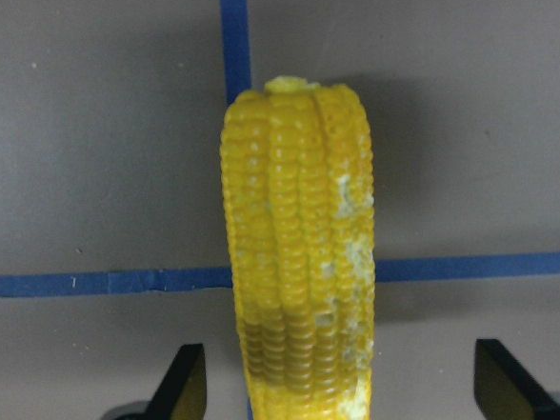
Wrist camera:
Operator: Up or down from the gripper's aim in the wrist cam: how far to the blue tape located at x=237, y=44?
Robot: Up: 4.4 in
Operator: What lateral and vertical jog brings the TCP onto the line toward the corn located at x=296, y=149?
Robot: Left: 0.5 in, then up: 2.9 in
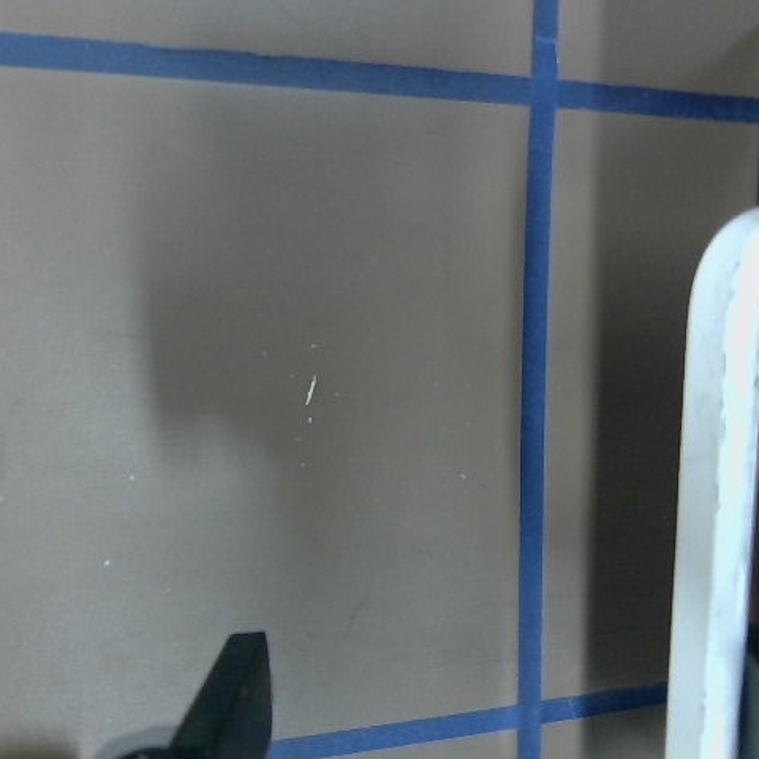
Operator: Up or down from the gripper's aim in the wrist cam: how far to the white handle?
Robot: Up: 3.2 in
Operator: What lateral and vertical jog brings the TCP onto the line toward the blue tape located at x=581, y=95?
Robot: Right: 1.7 in, then up: 5.9 in
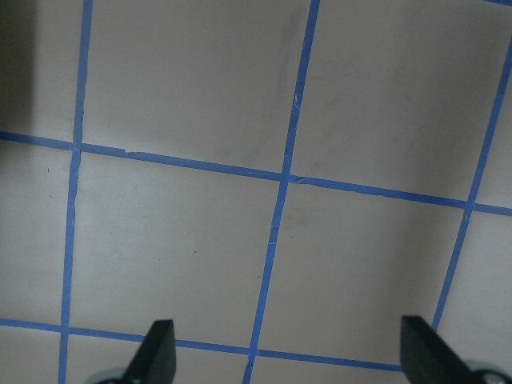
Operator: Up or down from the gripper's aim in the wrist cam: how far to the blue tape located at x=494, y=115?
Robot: Up: 4.6 in
